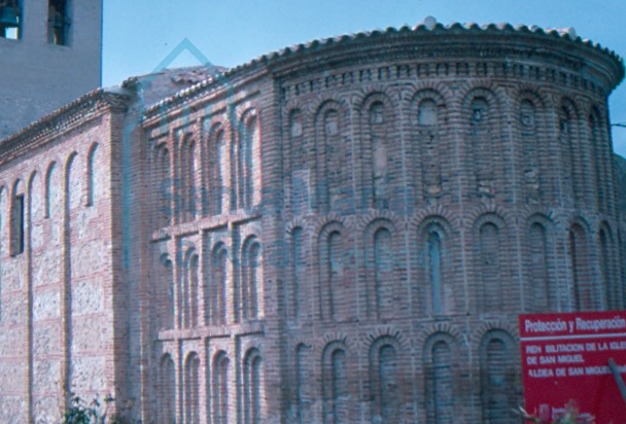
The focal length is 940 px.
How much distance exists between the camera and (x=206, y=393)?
16.9 m

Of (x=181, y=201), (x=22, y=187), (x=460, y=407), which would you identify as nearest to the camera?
(x=460, y=407)

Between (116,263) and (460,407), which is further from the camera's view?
(116,263)

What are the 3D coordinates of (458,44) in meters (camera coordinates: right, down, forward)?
(2.33, -2.68, 14.92)

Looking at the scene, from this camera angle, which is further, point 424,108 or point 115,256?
point 115,256

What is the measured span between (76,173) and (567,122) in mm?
10245

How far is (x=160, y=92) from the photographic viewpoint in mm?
19297

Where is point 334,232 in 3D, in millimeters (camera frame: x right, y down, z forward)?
(338, 318, 15200)

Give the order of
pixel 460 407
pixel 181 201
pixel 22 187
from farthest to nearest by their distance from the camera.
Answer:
1. pixel 22 187
2. pixel 181 201
3. pixel 460 407

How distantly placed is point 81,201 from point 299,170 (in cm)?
613

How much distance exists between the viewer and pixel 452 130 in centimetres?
1488

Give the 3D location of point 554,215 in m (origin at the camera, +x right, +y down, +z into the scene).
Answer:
(3.83, 0.05, 15.03)

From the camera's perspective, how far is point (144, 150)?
18745mm

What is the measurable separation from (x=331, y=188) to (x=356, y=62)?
6.92ft

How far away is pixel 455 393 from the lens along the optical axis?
14.3 metres

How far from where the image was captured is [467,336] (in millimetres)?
14338

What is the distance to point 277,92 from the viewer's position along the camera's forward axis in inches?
625

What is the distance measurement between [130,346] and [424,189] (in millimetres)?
7010

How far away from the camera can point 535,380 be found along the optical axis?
11.2m

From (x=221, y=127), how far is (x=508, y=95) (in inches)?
206

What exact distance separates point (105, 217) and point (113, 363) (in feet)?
9.38

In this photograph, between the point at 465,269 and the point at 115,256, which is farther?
the point at 115,256

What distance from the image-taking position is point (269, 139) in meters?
15.8
